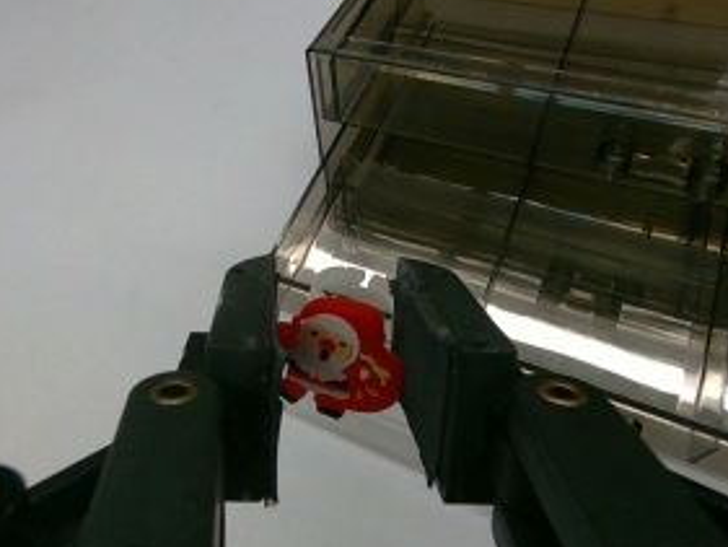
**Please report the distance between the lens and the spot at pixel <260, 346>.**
7.3 cm.

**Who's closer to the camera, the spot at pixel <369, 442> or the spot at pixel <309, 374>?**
The spot at pixel <309, 374>.

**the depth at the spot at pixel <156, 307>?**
25.7 cm.

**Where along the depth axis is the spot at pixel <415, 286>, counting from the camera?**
9.4 cm.

